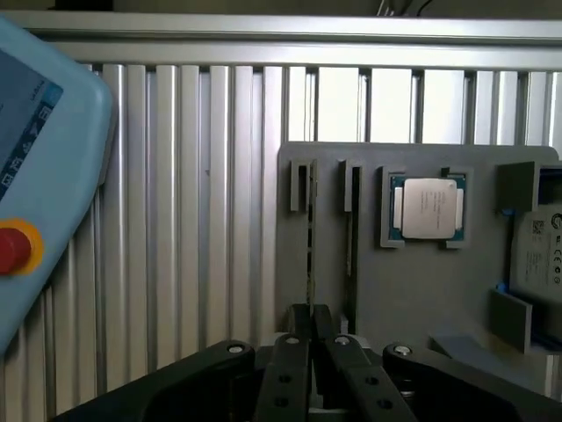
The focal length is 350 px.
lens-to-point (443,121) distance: 25.8 cm.
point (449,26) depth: 25.4 cm.
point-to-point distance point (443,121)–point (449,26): 7.0 cm.
